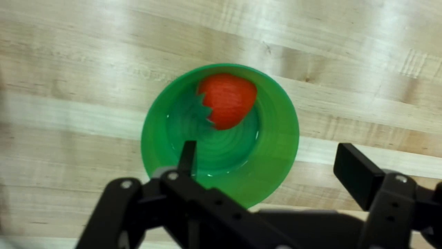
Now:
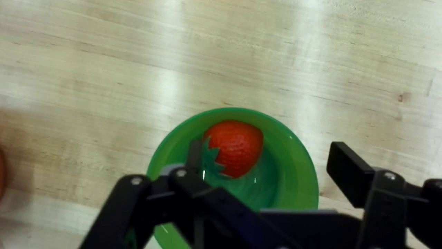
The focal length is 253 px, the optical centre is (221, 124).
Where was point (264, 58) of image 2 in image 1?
out of view
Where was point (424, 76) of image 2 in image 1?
out of view
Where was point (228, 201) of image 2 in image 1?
on the gripper
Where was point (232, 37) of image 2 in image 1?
out of view
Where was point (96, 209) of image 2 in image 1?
[82, 104]
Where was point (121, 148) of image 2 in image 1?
[101, 35]
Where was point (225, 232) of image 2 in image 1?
on the gripper
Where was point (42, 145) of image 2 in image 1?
out of view
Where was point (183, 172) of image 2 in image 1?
on the gripper
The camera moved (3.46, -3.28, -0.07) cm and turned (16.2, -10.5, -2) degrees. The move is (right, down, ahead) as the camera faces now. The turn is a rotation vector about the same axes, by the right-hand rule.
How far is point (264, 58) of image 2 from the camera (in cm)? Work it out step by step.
In image 1: out of view, so can't triangulate
Estimated depth ≈ 22.0 cm
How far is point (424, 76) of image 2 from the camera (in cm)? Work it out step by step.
In image 1: out of view, so can't triangulate
Estimated depth ≈ 22.0 cm
